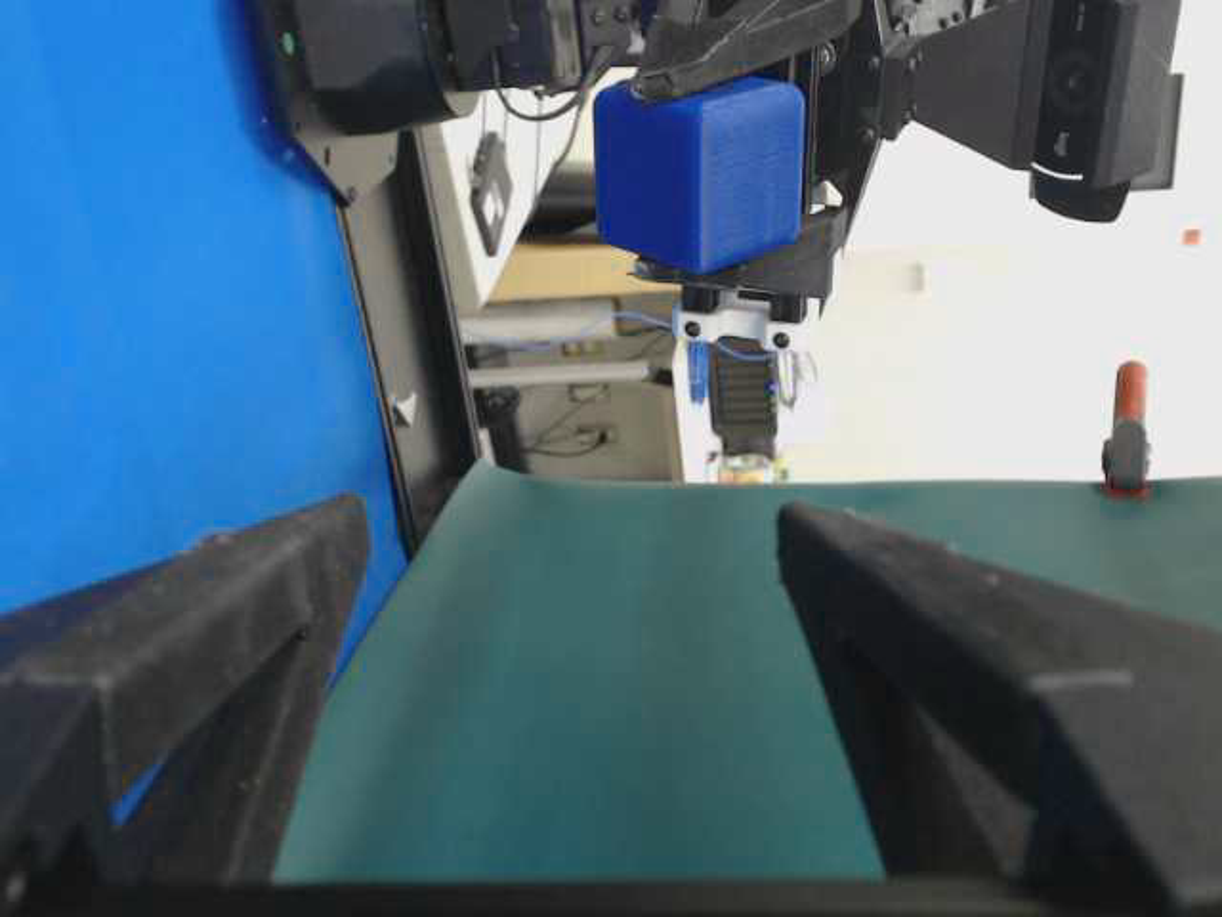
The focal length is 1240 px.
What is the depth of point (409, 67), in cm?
70.1
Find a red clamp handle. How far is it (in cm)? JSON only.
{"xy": [1133, 428], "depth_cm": 94.5}
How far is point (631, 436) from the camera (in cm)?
333.5
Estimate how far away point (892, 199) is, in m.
2.704
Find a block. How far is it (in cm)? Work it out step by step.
Pixel: (701, 172)
Endpoints: (597, 182), (803, 172)
Span in the image = √((803 - 597)² + (182 - 172)²) = 206 px
Actual span ≈ 5.3 cm
Depth = focal length · actual span / span in the image = 1240 · 5.3 / 206 = 31.9 cm
